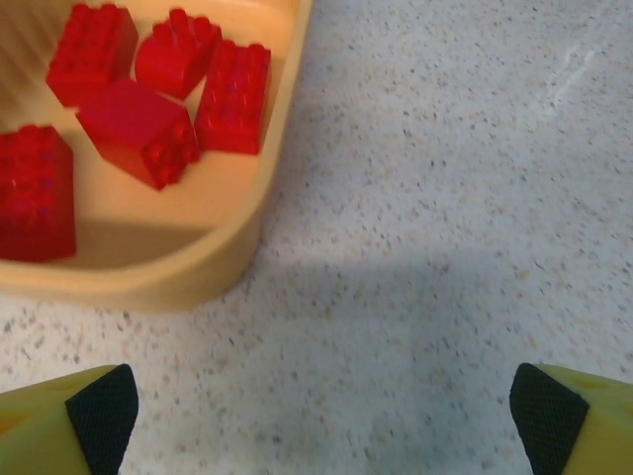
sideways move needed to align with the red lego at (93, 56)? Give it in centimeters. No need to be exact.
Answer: Lining my fingers up with the red lego at (93, 56) takes a sideways move of 12 cm to the left.
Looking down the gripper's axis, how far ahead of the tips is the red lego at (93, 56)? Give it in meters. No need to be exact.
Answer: Looking down the gripper's axis, the fingertips are behind the red lego at (93, 56) by 0.16 m.
